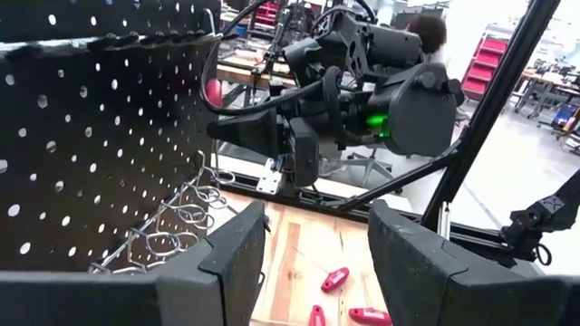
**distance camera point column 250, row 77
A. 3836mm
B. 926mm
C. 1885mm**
C

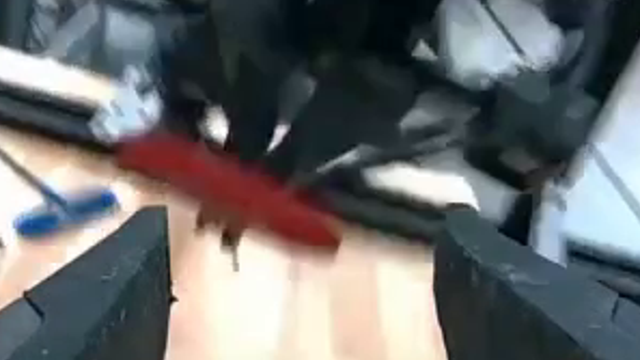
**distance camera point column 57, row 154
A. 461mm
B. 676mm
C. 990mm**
B

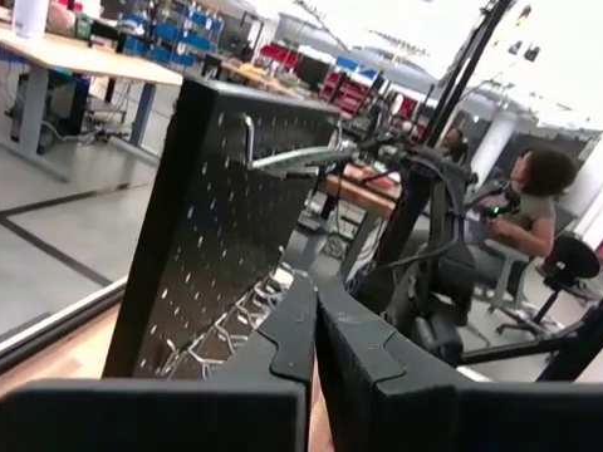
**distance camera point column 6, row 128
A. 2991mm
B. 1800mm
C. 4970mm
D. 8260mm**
A

